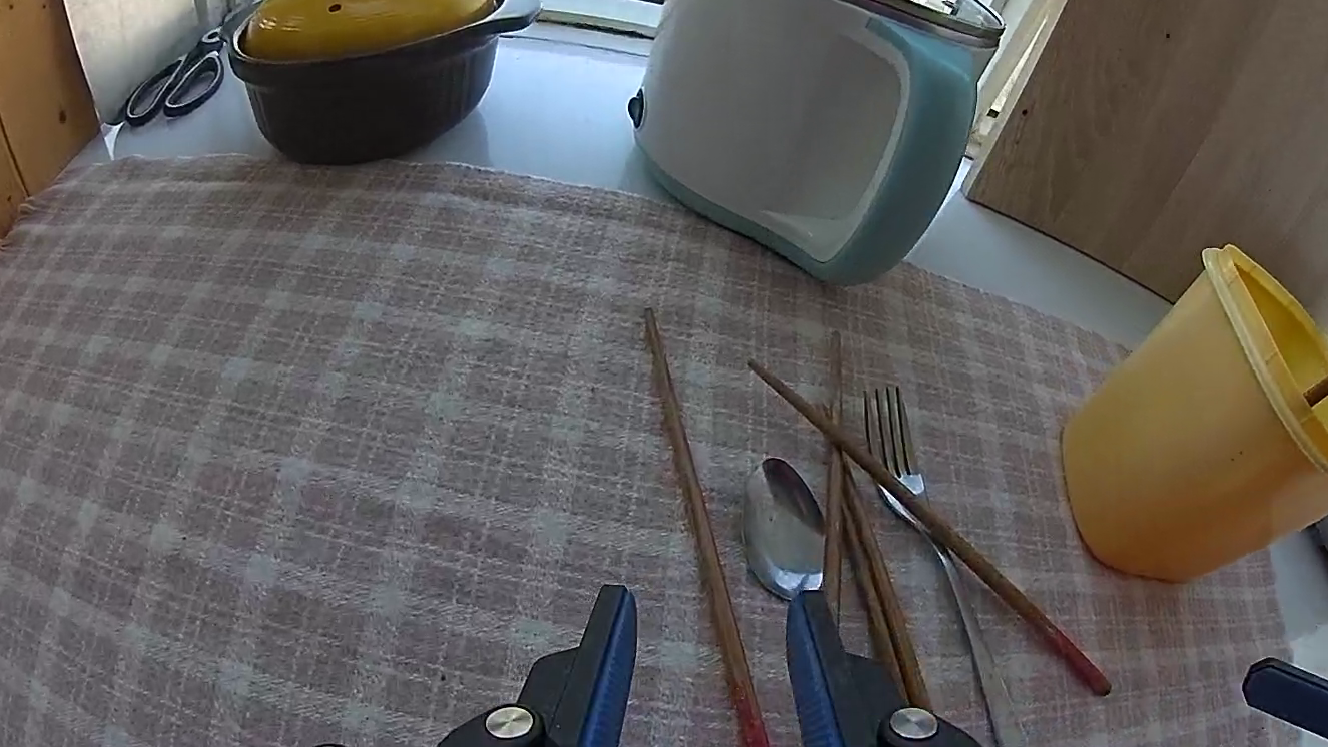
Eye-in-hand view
To push the yellow lid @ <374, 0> off the farther of the photo's left and right edges, which side of it do I poke, left or right?
Left

If this photo were flipped top-to-bottom, on which side would the yellow plastic bin @ <1197, 453> appear, left or right?
Right

